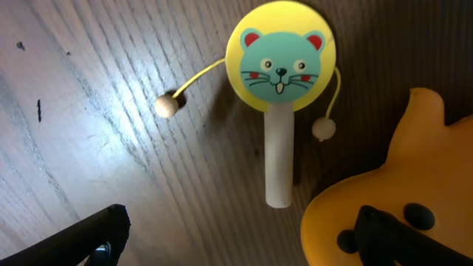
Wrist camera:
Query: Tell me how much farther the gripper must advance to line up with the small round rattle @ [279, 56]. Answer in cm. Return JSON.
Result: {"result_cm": 4.5}
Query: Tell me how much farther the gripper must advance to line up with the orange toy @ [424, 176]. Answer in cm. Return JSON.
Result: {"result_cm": 1.4}
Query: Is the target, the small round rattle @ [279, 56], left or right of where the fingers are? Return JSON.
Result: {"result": "right"}
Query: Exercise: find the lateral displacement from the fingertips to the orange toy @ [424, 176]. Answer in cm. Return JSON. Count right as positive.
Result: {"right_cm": 8.2}
